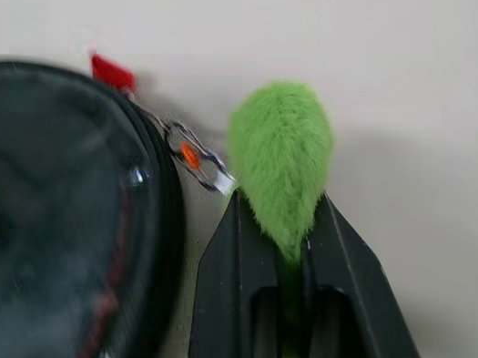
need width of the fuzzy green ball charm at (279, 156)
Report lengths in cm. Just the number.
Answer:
2.2
